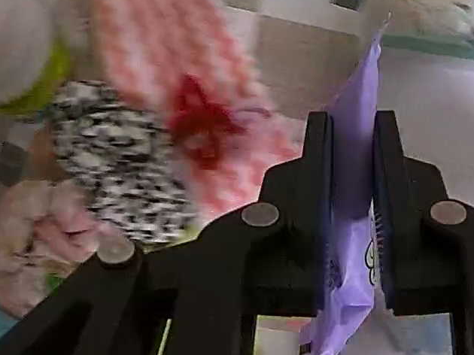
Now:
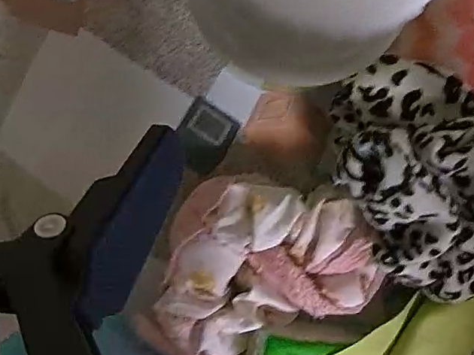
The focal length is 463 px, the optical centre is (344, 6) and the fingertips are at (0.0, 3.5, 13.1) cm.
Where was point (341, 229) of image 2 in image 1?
[73, 198]
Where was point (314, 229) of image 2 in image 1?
[59, 202]
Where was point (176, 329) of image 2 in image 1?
[4, 283]
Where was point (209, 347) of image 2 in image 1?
[26, 296]
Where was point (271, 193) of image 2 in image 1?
[36, 184]
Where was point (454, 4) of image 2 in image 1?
[110, 41]
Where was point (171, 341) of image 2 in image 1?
[4, 295]
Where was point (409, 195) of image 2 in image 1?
[76, 156]
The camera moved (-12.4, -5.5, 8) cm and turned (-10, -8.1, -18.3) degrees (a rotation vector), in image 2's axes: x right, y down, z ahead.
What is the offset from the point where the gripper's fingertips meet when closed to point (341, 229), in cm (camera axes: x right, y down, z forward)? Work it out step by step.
In image 1: (73, 198)
Lens distortion: too large to triangulate
Depth ~ 13.8 cm
Right of the camera ~ -0.1 cm
Down from the camera ~ 7.2 cm
Offset = (right, down, depth) - fingertips = (-0.1, 7.2, 13.8) - (0.0, 3.5, 13.1) = (-0.1, 3.7, 0.7) cm
Would closing now pinch that exact spot? no
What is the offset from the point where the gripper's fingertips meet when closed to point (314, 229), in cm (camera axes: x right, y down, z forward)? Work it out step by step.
In image 1: (59, 202)
Lens distortion: noticeable, but triangulation still works here
With the camera's turn undone = (59, 202) rotated by (10, 8.1, 18.3) degrees = (122, 26)
Disparity in y = 26 - 229 = -203 px
Pixels from centre = 26 - 6 = 20 px
Depth = (focal length * move down - pixels from centre * move ahead) / disparity = (463 * (-5.5) - 20 * 8) / (-203) = (-2546.5 - 160) / (-203) = -2706.5 / (-203) = 13.3 cm
Right of the camera ~ -0.9 cm
Down from the camera ~ 7.0 cm
Offset = (right, down, depth) - fingertips = (-0.9, 7.0, 13.3) - (0.0, 3.5, 13.1) = (-0.9, 3.5, 0.2) cm
Would closing now pinch that exact spot? no
